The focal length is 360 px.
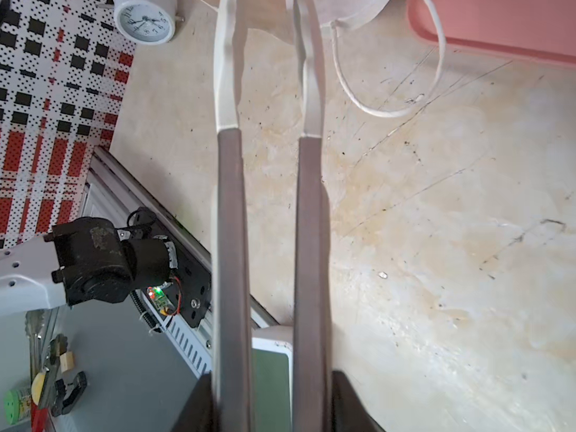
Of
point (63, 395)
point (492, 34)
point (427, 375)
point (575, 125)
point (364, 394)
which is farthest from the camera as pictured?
point (63, 395)

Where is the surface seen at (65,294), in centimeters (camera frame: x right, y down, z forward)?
(-22.7, 7.3, 35.0)

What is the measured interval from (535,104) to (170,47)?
18.28 inches

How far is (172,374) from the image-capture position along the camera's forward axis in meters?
0.49

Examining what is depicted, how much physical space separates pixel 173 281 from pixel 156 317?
8.2cm

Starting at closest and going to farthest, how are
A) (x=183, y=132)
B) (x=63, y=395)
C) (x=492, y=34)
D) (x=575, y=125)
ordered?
(x=575, y=125)
(x=492, y=34)
(x=183, y=132)
(x=63, y=395)

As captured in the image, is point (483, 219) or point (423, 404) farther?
point (423, 404)

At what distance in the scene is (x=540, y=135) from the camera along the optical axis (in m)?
0.25

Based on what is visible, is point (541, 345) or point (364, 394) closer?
point (541, 345)

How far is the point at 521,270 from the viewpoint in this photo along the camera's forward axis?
0.26 meters

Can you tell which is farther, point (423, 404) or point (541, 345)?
point (423, 404)

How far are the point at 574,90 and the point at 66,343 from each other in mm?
846

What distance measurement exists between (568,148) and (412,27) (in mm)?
137

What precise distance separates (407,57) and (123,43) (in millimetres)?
538

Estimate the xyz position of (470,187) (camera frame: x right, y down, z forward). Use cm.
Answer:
(13.4, -2.1, 27.4)

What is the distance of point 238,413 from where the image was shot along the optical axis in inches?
2.93

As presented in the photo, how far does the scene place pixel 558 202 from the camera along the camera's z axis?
0.24 metres

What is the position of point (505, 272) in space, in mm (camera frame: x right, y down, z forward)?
(150, 36, 262)

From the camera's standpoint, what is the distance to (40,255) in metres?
0.35

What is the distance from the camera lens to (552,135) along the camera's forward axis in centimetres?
24.4

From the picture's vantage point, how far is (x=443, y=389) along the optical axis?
285 millimetres

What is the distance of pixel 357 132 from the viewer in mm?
329

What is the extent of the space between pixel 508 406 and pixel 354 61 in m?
0.28
